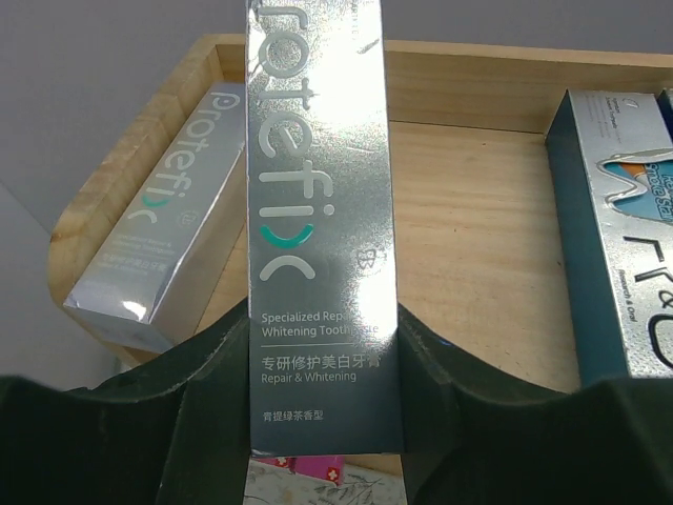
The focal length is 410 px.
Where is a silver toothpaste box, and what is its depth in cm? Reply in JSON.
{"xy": [143, 291], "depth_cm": 17.5}
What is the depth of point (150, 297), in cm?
17.3
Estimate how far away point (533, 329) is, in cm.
19.5
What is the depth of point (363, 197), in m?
0.12
